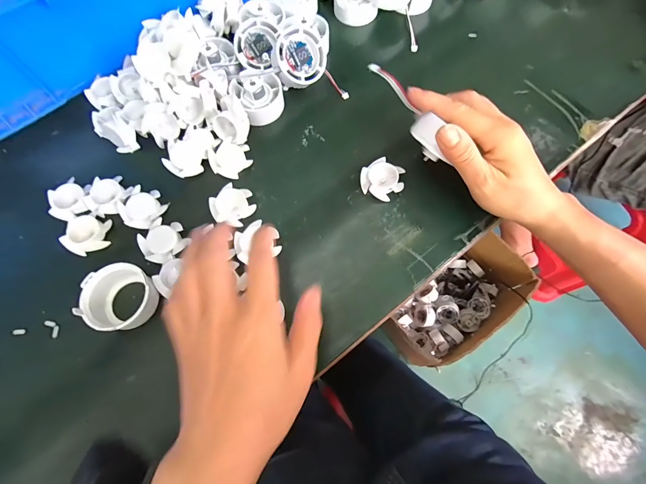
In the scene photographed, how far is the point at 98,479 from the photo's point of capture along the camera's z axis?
166 millimetres

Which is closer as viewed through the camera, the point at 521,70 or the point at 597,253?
the point at 597,253

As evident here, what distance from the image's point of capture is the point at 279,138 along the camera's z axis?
0.342m

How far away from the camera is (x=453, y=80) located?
0.356 meters

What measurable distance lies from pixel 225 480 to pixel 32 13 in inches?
15.61

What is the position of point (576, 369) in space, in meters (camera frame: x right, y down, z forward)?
(0.730, 0.366, 0.921)

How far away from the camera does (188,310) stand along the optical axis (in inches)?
8.02

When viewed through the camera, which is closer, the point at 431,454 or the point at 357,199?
the point at 357,199

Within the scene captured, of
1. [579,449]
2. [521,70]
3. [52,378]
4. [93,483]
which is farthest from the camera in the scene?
[579,449]

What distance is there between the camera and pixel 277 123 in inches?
13.80

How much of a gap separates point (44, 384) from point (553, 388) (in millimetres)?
1139

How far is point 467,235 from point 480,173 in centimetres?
6.8

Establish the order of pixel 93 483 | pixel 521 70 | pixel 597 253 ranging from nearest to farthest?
pixel 93 483 < pixel 597 253 < pixel 521 70

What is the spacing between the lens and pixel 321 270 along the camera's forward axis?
0.290 meters

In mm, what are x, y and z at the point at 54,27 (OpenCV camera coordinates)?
(-249, -199, 297)

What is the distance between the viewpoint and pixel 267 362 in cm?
18.5

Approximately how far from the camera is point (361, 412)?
54.8 cm

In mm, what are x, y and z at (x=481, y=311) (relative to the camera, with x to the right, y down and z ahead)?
(412, 180, 829)

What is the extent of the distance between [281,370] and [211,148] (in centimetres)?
23.5

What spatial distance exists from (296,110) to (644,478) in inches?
49.97

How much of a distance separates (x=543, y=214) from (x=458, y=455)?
0.992 ft

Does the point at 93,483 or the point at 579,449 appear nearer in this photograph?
the point at 93,483

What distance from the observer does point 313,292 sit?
231 millimetres
